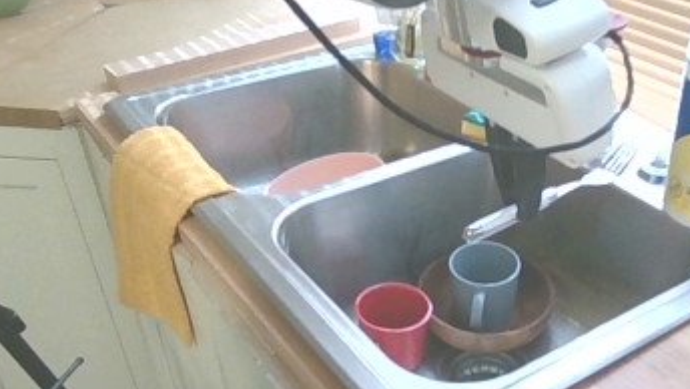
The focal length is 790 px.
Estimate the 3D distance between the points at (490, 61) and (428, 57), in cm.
9.4
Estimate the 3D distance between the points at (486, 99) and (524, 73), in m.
0.064
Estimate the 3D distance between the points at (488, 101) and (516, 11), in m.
0.110
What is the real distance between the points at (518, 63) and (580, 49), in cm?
4.1
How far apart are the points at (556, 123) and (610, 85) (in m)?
0.043
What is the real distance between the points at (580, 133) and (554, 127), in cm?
2.5
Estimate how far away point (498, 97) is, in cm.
59.1
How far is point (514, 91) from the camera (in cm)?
56.7
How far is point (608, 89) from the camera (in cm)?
52.5
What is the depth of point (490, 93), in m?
0.598
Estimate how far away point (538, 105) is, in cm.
54.9
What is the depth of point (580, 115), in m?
0.520
